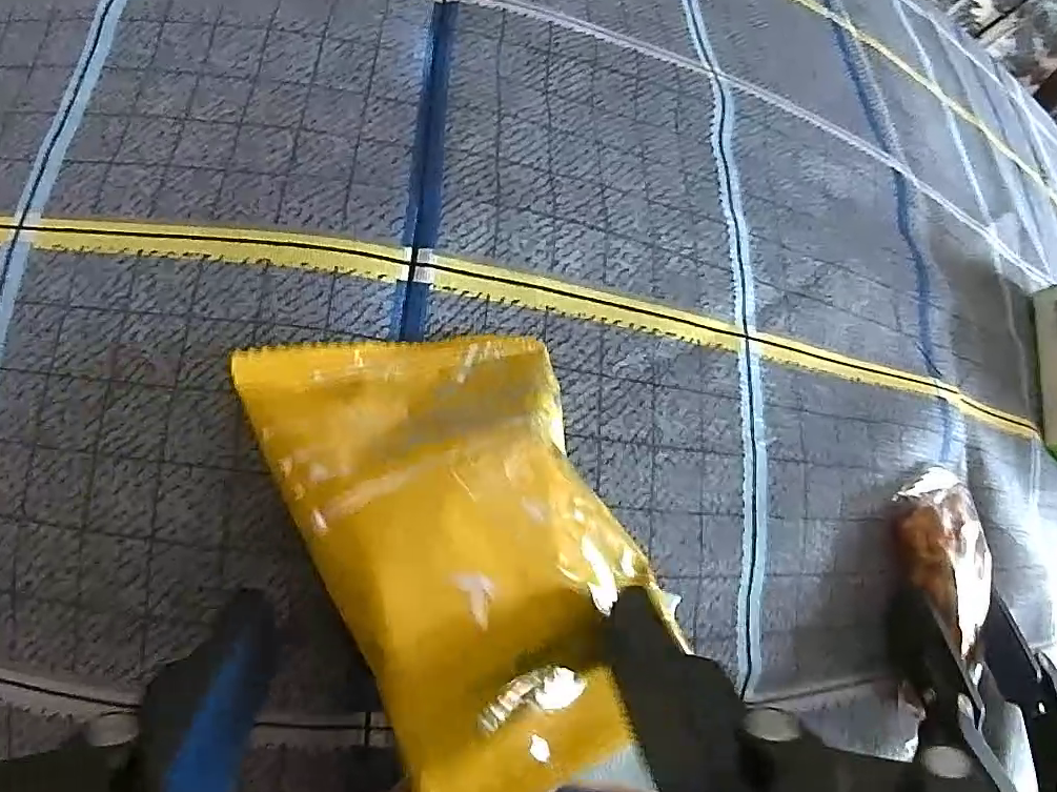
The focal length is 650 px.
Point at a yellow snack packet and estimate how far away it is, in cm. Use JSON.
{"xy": [470, 562], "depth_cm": 11.0}
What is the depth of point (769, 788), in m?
0.060
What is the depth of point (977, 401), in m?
0.210
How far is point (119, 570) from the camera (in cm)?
12.6
